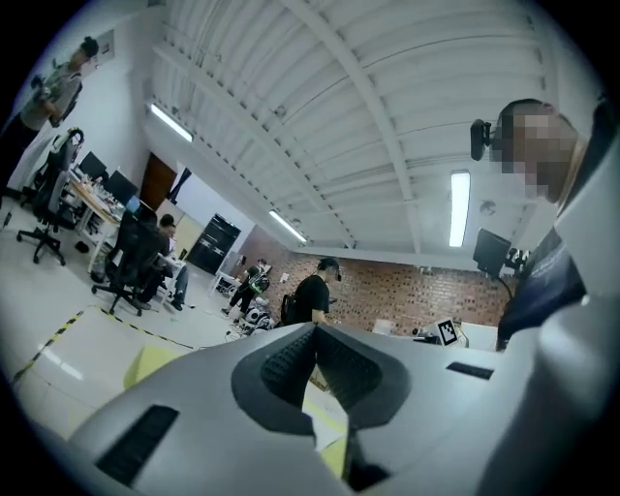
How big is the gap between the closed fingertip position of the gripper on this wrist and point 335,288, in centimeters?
324.1

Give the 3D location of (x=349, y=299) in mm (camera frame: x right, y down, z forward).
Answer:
(721, 1024, 2852)

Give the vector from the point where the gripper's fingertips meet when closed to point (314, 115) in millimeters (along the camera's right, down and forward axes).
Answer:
(-2, -1637, 1262)

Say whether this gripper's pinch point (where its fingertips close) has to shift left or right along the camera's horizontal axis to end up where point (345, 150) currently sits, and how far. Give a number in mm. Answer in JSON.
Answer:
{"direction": "right", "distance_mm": 398}

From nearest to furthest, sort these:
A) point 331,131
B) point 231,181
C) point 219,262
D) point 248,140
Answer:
point 331,131
point 248,140
point 231,181
point 219,262

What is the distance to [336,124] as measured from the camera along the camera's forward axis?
1.384 m

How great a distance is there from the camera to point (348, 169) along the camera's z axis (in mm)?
1888

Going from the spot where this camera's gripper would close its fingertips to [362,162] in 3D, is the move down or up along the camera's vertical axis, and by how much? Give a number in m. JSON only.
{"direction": "up", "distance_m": 1.202}

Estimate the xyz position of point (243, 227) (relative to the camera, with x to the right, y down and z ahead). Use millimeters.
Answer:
(-3902, -1255, 7642)

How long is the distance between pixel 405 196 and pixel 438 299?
171.7 cm

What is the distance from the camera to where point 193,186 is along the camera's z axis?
16.960ft

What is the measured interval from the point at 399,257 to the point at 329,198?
70.24 inches

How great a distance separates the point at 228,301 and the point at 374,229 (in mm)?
4658

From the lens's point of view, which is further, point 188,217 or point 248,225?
point 248,225

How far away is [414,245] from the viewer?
2353 millimetres

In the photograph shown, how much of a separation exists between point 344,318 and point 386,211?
2.124 meters

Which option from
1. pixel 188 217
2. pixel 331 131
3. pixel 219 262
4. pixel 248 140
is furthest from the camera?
pixel 219 262

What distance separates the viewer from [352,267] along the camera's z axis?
324.7cm

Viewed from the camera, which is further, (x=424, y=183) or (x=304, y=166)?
(x=304, y=166)

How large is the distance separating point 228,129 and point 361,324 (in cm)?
420.8

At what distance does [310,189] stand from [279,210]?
1.564m

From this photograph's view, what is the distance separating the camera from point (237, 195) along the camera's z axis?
3.420 meters

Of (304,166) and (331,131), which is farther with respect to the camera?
(304,166)

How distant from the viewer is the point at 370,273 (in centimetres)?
288.3

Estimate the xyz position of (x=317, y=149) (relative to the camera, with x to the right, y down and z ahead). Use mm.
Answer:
(48, -1387, 1797)

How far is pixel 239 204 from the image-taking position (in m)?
3.552

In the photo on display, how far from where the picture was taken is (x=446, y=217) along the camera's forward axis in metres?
1.748
